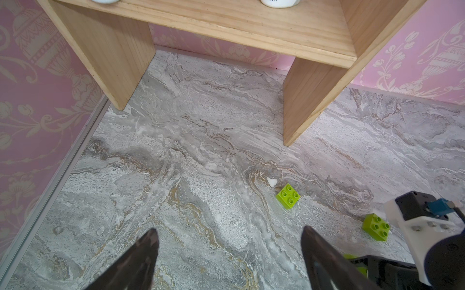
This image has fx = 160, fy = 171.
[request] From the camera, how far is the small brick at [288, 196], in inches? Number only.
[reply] 12.1
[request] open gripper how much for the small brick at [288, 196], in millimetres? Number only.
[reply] 33
